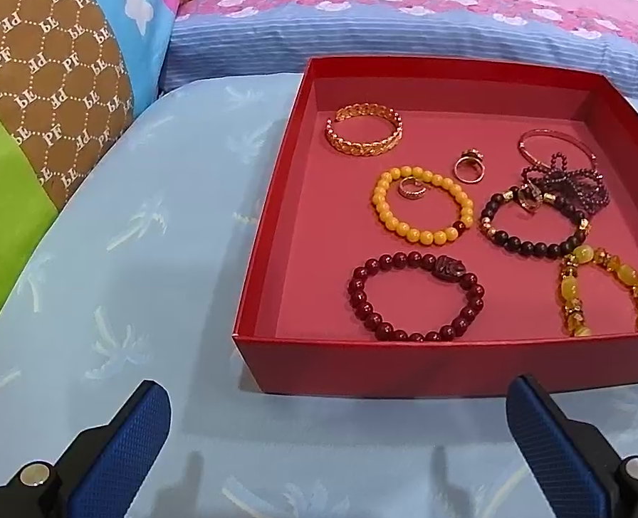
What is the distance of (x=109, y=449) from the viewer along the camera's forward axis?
3.18 inches

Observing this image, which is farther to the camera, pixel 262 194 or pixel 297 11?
pixel 297 11

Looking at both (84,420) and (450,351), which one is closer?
(450,351)

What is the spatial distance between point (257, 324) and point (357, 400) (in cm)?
5.5

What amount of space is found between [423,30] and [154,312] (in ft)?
1.194

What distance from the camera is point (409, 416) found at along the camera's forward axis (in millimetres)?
176

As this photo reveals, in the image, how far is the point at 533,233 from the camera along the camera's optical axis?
235mm

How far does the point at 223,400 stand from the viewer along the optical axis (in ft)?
0.620

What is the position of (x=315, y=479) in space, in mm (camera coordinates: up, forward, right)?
(-90, 163, -2)

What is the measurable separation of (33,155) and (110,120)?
9.2 cm

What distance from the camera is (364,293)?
214 mm

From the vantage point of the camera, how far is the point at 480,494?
15.0 centimetres

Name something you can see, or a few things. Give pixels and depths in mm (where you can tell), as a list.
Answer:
- shallow red box (477, 366): 152 mm
- amber bracelet (605, 292)
- thin bangle (555, 142)
- ring (470, 165)
- yellow bead bracelet (424, 206)
- gold chain bracelet (364, 129)

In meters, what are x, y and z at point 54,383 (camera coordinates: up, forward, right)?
(-0.067, 0.198, -0.143)

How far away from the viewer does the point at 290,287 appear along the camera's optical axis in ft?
0.741

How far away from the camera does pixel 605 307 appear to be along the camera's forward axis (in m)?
0.195

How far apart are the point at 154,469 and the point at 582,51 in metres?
0.504

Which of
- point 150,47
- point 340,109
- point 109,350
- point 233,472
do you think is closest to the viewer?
point 233,472
